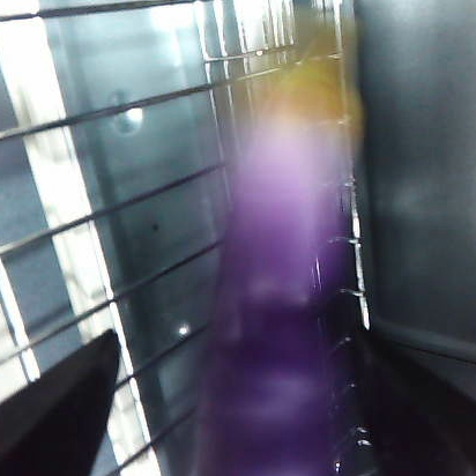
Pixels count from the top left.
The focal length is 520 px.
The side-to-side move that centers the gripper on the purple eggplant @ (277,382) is 12 mm to the right.
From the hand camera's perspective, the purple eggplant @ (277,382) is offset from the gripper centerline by 27 mm down.
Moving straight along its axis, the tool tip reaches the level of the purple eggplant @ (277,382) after 19 mm.
